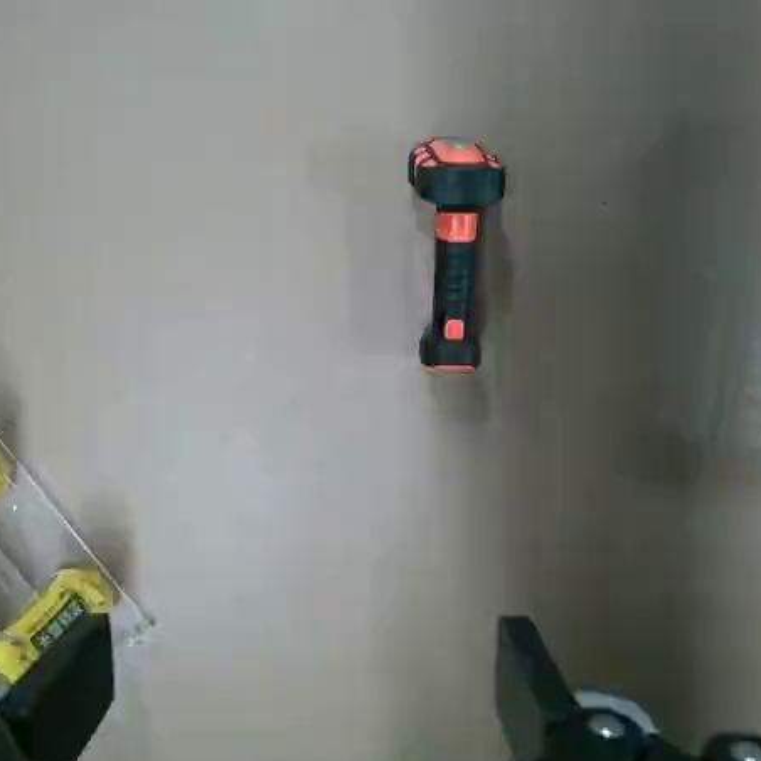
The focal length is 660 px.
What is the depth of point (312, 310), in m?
0.59
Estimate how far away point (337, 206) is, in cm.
57.8
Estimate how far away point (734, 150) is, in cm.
56.1
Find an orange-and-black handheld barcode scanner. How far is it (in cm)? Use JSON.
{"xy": [453, 175], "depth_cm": 48.6}
